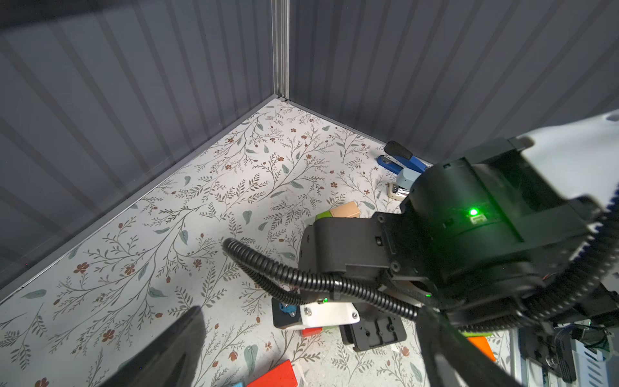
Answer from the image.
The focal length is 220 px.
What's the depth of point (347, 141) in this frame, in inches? That's 24 inches.
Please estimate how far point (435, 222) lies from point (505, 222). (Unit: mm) The distance is about 34 millimetres.
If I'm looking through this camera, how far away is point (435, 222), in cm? The camera is 14 centimetres from point (435, 222).
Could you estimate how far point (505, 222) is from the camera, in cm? Looks like 12 centimetres.
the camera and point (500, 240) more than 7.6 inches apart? No.
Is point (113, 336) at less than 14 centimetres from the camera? No.
